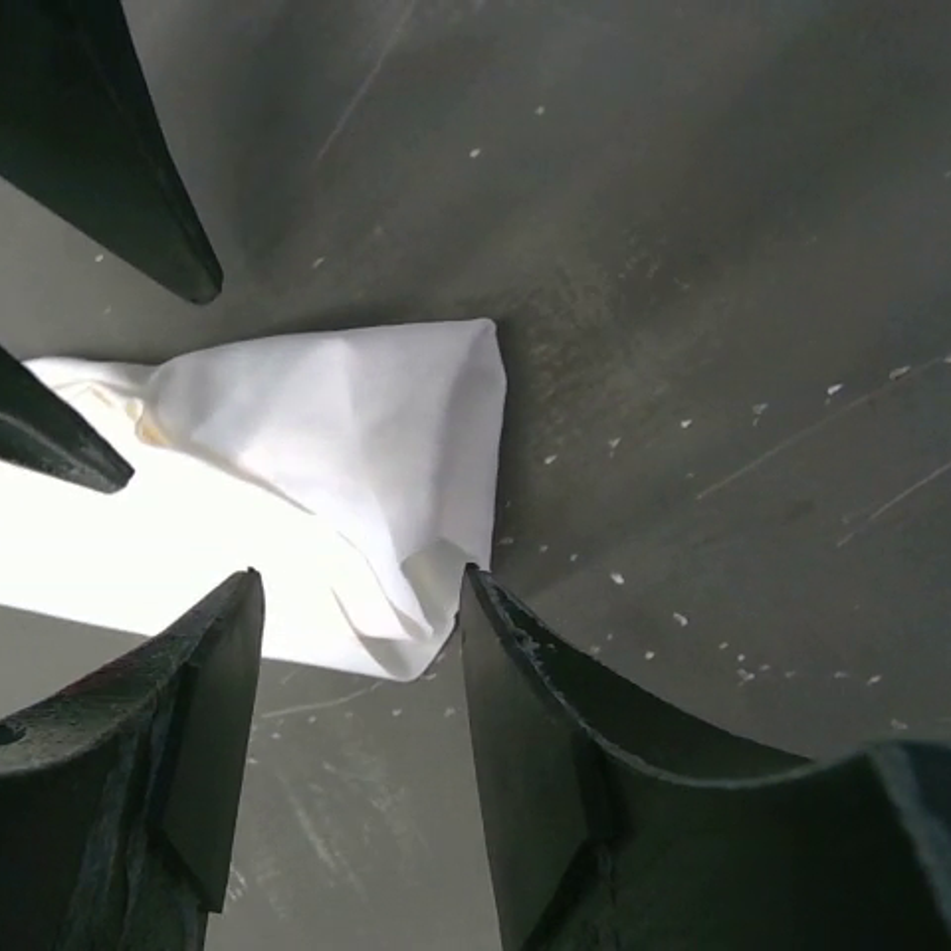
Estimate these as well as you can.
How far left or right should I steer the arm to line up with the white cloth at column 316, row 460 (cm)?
1 to the left
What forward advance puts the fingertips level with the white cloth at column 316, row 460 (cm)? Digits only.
4
